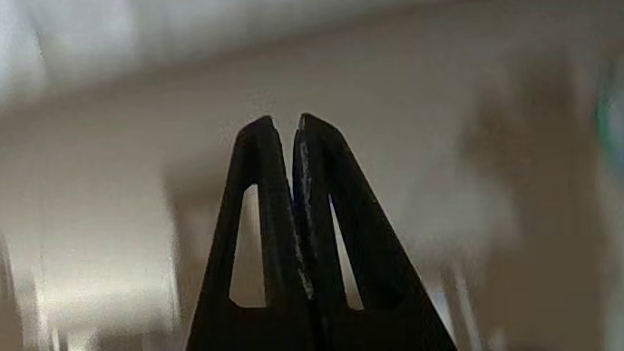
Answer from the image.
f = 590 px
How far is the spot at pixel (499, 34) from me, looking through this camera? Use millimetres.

Around 971 mm.

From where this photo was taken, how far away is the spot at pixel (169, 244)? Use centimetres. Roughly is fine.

Roughly 103 cm from the viewpoint.

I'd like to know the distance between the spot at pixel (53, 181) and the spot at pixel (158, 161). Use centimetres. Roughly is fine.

Just about 24 cm.

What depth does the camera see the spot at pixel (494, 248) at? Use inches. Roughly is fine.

Its depth is about 36 in.

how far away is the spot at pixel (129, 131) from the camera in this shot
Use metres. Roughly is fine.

Somewhere near 1.10 m.

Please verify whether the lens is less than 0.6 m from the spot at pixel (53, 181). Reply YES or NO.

NO

